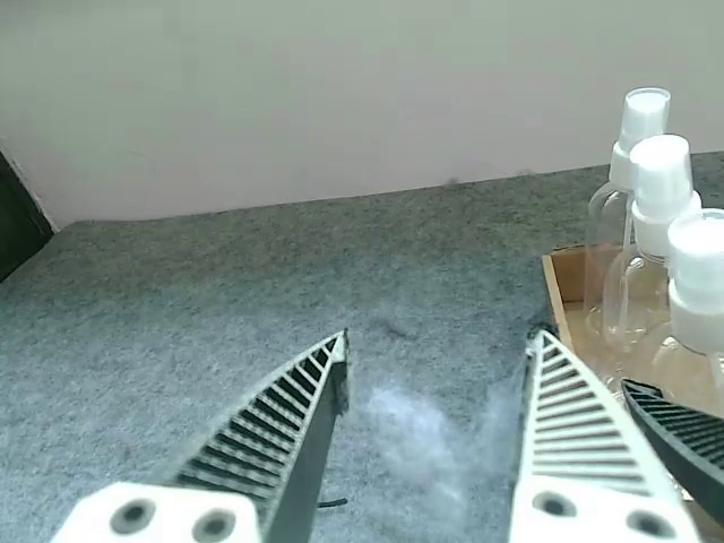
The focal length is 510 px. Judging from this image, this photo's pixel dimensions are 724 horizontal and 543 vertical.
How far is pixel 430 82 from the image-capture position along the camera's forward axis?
42.2 centimetres

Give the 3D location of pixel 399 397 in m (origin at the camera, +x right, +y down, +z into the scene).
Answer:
(0.023, 0.074, 0.300)

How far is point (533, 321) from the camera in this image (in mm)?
322

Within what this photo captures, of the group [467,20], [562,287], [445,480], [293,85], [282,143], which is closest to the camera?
[445,480]

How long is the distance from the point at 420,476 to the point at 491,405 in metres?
0.057

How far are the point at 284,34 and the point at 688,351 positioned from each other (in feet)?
1.213

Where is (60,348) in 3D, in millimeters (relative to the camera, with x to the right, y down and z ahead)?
(-240, 62, 408)

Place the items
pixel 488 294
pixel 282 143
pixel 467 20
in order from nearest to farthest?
pixel 488 294, pixel 467 20, pixel 282 143

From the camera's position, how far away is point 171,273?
1.510ft

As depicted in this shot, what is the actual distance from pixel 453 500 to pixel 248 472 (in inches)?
7.32

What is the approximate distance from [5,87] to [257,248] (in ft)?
0.939

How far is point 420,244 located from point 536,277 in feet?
0.319

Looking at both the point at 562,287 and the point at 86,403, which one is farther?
the point at 86,403

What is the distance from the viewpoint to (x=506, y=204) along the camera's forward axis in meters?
0.431

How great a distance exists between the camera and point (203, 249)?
48.1 centimetres

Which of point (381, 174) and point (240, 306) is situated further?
point (381, 174)

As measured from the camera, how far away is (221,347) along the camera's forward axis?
36.7 cm

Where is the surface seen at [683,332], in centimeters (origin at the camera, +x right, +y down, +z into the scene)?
(10.1, 1.9, 16.1)

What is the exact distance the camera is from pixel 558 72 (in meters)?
0.404

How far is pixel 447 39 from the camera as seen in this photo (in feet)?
1.310

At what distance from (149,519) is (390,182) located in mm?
432

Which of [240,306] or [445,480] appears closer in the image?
[445,480]

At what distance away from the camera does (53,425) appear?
1.126 ft
